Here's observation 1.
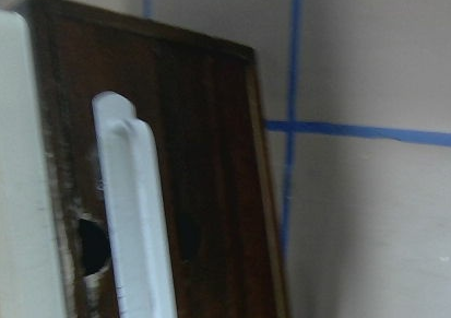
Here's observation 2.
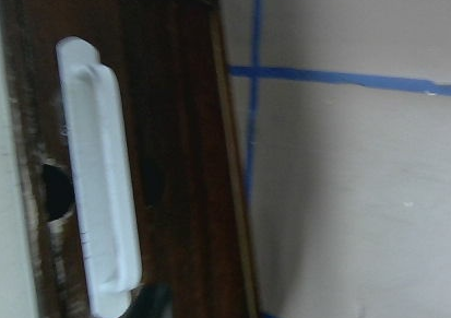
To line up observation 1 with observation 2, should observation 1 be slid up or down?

up

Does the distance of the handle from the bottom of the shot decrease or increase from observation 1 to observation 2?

increase

